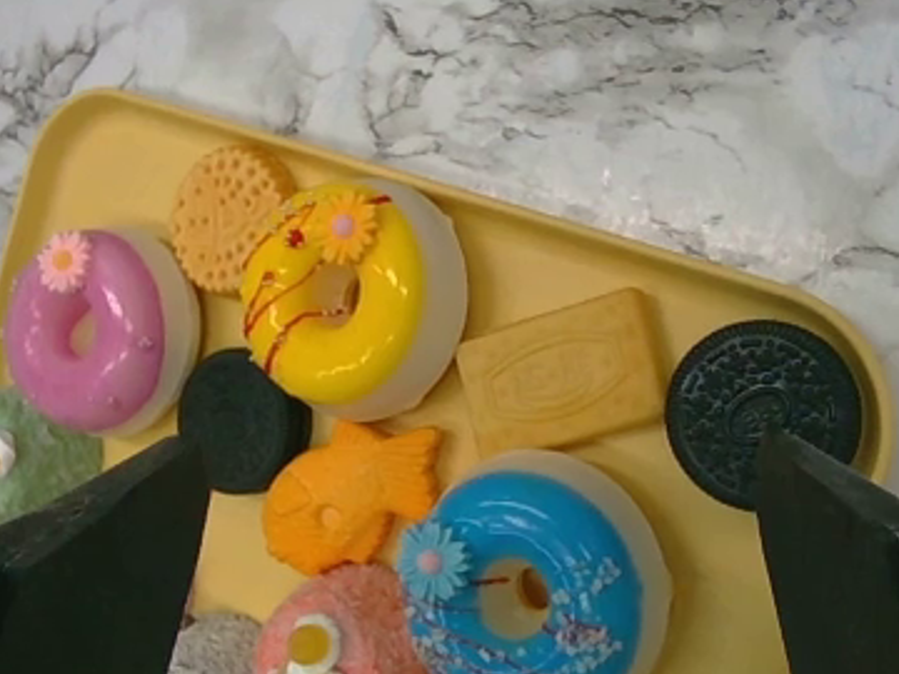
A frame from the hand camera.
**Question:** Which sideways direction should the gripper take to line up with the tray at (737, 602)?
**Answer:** right

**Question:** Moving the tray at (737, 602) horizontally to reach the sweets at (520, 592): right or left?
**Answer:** left

